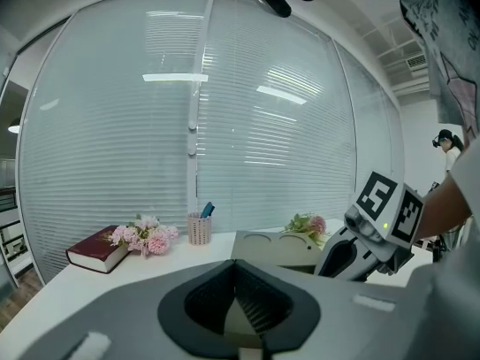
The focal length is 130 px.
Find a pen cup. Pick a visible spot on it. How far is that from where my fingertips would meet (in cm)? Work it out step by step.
Where the fingertips would meet: pixel (246, 256), depth ≈ 11.0 cm
Pen cup: pixel (200, 229), depth ≈ 41.9 cm
Forward = object depth − fingertip depth = 41.9 − 11.0 = 30.9 cm
Right of the fingertips ≈ -12.8 cm
Down from the fingertips ≈ 5.7 cm
Total distance = √(forward² + right² + down²) = √(30.9² + (-12.8)² + 5.7²) = 33.9 cm
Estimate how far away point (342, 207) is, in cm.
79.7
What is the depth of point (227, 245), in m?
0.45
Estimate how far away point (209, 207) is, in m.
0.45
